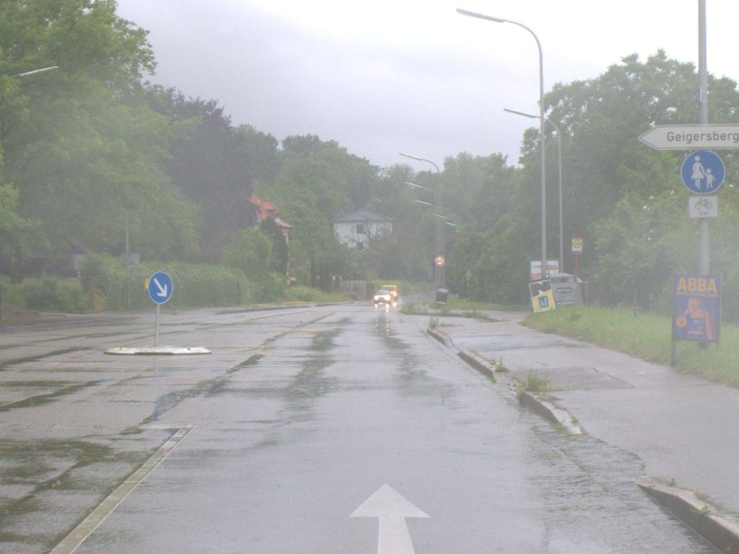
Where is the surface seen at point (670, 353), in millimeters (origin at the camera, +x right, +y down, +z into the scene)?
(4375, 1099, 29833)

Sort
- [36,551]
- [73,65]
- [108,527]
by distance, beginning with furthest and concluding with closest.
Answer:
[73,65], [108,527], [36,551]

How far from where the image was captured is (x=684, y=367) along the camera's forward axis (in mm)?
28129

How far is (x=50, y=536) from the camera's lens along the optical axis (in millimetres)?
11659

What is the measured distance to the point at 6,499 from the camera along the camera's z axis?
13426 millimetres

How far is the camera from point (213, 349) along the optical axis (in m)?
38.1

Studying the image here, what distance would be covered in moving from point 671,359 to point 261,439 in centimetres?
1211

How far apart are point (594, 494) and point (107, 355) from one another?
80.3 ft

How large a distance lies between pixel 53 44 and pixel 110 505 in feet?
217

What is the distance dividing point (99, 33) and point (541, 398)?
55511 mm

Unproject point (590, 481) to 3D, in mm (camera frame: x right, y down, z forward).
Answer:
(1605, 1477, 14941)

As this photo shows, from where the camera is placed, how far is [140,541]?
1149 cm

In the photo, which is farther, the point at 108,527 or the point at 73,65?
the point at 73,65

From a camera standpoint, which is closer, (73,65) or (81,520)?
(81,520)

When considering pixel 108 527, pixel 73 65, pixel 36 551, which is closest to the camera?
pixel 36 551

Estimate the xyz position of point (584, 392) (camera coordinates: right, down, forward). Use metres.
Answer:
(2.48, 1.32, 23.78)

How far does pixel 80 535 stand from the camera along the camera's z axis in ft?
38.3

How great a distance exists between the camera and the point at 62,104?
7912 cm

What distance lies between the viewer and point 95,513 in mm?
12706

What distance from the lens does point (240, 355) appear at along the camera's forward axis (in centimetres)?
3788

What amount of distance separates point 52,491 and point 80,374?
16343 mm

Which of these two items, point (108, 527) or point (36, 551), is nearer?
point (36, 551)

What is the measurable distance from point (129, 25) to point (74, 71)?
11.5 feet
